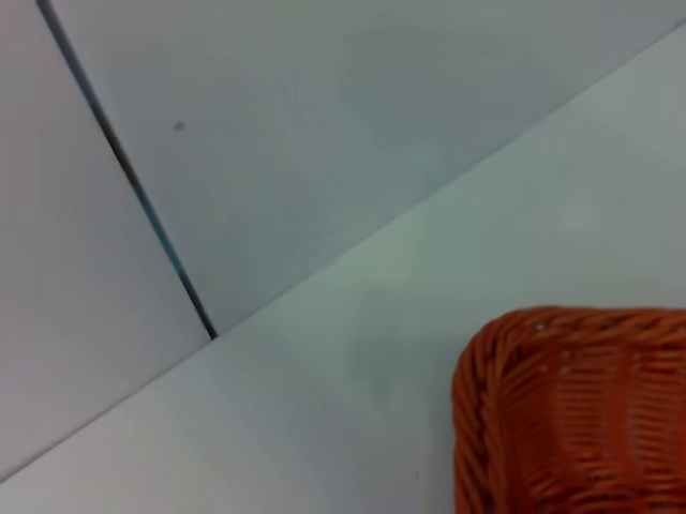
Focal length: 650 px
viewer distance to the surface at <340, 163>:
33 cm
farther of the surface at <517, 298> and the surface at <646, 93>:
The surface at <646, 93>
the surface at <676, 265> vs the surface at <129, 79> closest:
The surface at <129, 79>
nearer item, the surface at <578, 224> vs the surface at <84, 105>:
The surface at <84, 105>
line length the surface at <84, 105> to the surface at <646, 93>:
37 cm
